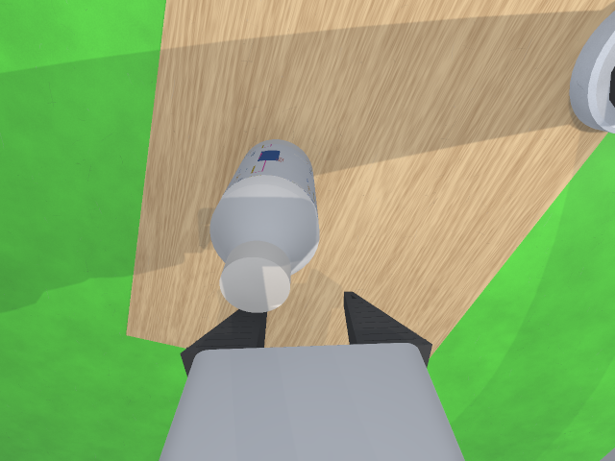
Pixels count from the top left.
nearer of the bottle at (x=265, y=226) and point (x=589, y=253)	bottle at (x=265, y=226)
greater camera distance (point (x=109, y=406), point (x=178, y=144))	point (x=109, y=406)
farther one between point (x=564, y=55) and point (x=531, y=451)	point (x=531, y=451)
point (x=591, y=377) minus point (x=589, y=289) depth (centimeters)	6.9
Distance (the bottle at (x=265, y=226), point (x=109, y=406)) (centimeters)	41.8
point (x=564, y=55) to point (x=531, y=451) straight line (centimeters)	54.8
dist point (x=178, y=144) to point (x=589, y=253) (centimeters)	38.7
